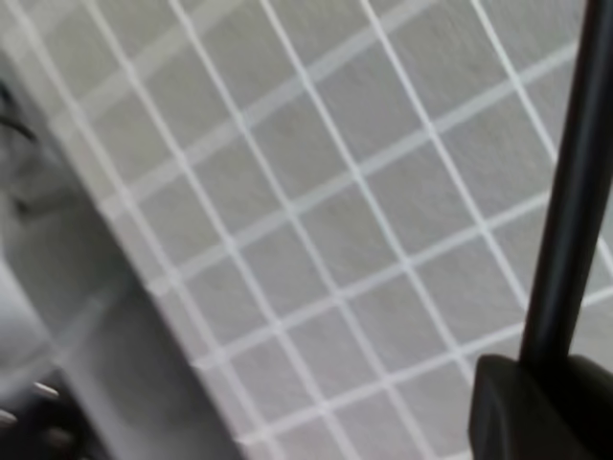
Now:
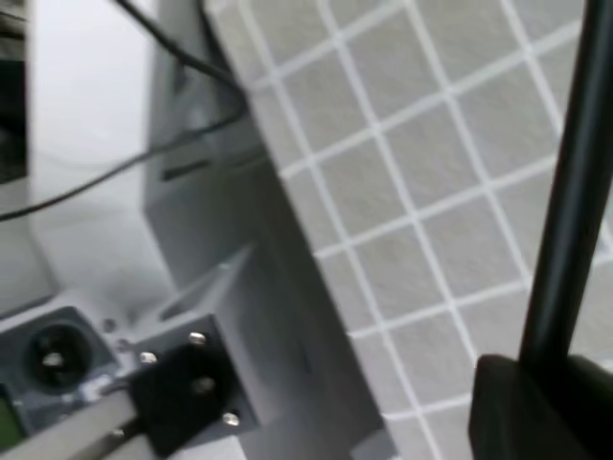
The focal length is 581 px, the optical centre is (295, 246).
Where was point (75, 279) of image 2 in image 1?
out of view
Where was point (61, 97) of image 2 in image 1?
out of view
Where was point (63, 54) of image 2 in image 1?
out of view
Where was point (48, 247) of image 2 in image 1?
out of view
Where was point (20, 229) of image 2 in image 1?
out of view
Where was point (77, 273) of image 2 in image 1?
out of view
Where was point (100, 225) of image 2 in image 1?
out of view
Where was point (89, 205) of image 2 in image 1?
out of view
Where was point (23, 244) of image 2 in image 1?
out of view
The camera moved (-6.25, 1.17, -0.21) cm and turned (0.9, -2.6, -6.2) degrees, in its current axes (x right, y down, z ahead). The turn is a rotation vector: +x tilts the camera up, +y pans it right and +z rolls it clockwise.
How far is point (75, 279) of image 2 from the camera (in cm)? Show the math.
Same point in image 1: out of view, so can't triangulate
Estimated depth: about 40.5 cm
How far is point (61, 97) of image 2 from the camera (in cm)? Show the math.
Same point in image 1: out of view, so can't triangulate
Estimated depth: about 32.9 cm
